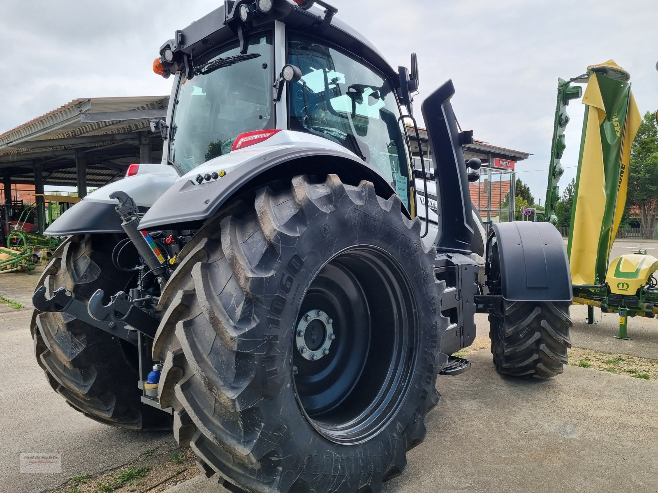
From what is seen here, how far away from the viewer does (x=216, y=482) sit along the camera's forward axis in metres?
2.38

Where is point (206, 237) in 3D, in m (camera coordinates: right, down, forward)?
(-0.47, -0.04, 1.79)

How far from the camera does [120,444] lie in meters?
2.88

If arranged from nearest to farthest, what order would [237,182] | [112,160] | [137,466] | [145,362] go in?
[237,182] < [145,362] < [137,466] < [112,160]

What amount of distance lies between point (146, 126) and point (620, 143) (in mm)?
11232

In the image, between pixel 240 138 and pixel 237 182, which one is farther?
pixel 240 138

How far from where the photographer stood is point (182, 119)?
2.97m

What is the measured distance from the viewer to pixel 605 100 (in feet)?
17.4

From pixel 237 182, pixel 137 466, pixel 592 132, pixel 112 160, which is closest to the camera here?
pixel 237 182

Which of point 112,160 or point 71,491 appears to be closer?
point 71,491

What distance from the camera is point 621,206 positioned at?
566cm

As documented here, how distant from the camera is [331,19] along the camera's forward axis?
2.58 meters

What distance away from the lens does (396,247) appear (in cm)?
222

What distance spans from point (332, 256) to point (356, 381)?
85 cm

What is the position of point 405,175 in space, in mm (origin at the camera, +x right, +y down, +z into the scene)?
(558, -519, 3377)

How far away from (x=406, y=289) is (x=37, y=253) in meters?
15.7

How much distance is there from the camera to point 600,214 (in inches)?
216

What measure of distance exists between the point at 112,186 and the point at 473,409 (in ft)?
9.44

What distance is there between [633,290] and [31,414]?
5.97m

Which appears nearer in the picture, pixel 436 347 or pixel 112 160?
pixel 436 347

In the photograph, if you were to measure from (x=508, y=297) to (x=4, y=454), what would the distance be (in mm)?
3533

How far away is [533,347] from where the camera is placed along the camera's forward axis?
3777 millimetres

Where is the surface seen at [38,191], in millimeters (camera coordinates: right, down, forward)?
(-13693, -2610, 21891)
